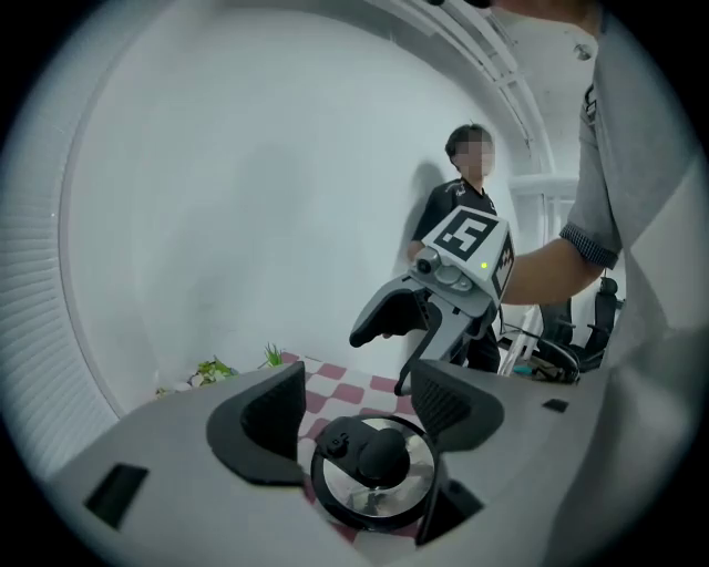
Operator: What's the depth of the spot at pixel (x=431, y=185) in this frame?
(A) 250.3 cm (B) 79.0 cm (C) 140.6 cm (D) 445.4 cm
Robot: B
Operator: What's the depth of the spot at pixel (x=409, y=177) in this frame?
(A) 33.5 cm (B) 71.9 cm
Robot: B
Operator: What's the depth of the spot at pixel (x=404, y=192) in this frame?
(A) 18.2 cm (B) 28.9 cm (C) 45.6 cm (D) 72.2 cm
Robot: D
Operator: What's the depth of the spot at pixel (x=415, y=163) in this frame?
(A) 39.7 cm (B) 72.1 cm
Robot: B
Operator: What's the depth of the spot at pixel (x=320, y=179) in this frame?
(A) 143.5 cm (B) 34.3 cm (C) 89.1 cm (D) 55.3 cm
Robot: D
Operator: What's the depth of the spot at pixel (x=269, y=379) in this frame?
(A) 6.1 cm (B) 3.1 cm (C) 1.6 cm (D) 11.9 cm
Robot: A
